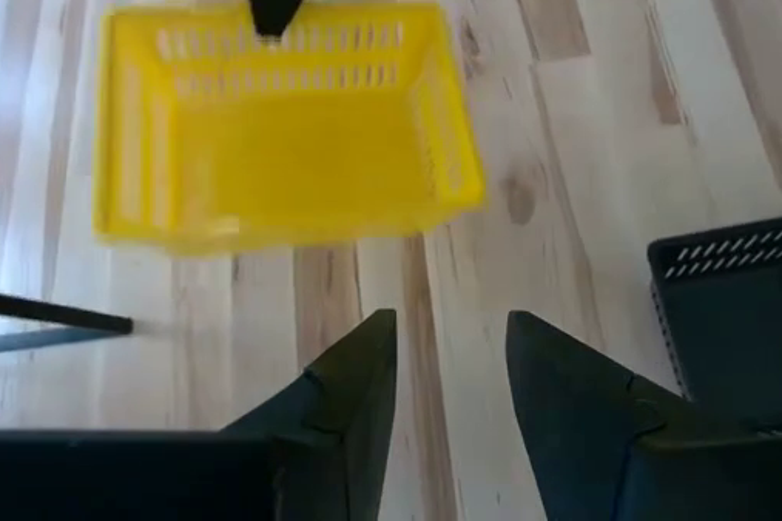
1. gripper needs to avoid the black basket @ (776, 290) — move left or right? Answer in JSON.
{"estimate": "left"}
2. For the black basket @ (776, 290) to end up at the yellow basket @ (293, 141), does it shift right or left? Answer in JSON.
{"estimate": "left"}
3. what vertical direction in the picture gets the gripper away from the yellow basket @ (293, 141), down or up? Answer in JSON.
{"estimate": "down"}
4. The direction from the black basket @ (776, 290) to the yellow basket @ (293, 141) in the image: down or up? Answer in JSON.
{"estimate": "up"}
